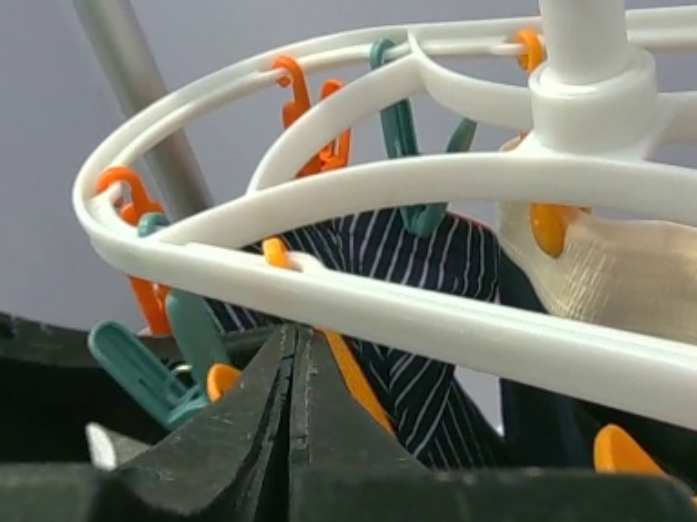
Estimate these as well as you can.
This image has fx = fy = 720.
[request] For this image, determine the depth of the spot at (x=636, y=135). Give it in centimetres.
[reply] 13.5
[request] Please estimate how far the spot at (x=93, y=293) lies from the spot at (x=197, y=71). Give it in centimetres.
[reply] 30.9
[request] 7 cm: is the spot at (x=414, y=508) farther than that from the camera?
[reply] No.
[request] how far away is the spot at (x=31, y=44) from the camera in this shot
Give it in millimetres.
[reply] 703
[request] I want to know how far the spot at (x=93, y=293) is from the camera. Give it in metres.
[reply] 0.812
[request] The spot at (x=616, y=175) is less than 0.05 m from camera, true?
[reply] No.
